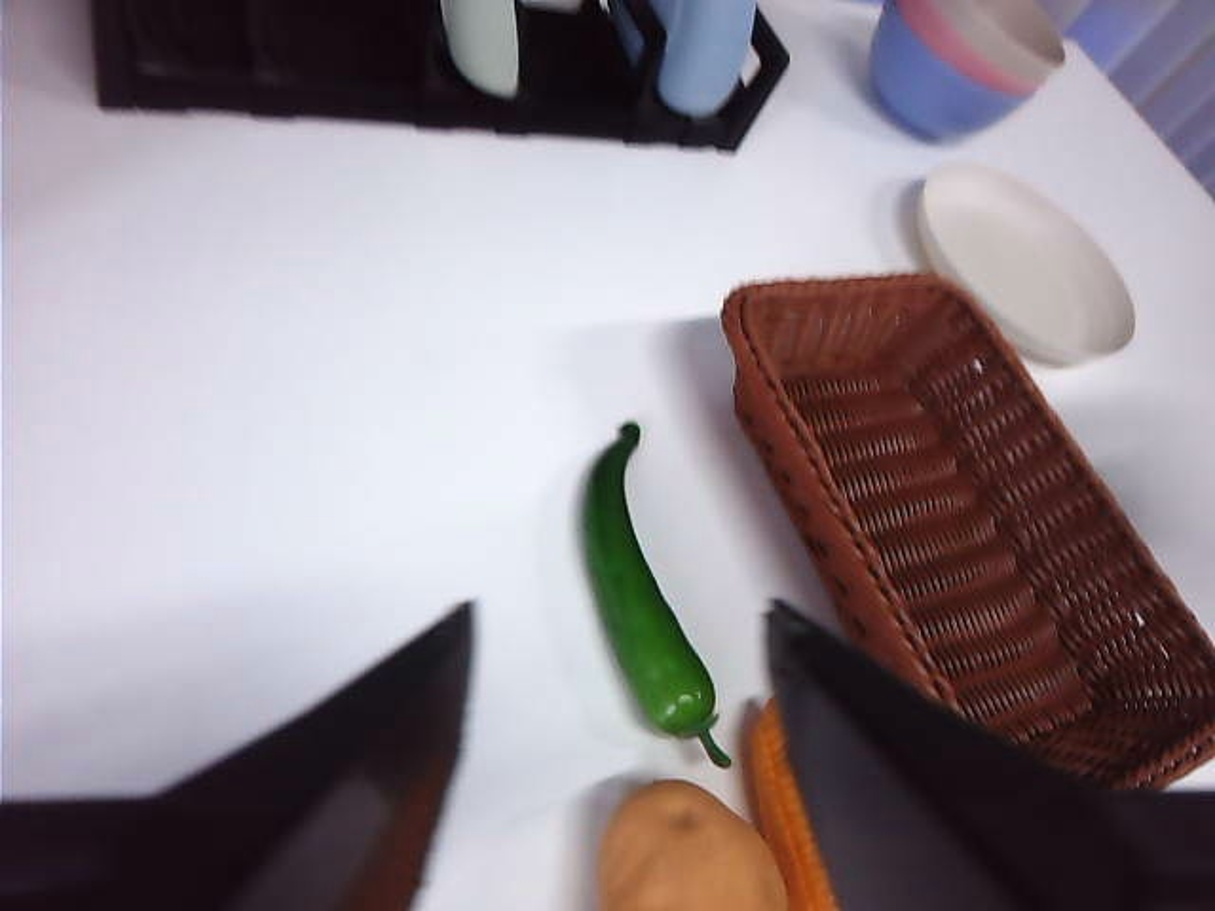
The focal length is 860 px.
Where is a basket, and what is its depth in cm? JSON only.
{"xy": [969, 534], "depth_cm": 47.7}
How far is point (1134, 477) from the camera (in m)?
0.60
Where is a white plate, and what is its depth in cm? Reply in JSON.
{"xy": [1026, 257], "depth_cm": 70.5}
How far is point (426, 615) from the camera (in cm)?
36.2
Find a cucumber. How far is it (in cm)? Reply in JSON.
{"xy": [636, 596], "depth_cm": 37.0}
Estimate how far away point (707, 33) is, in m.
0.50
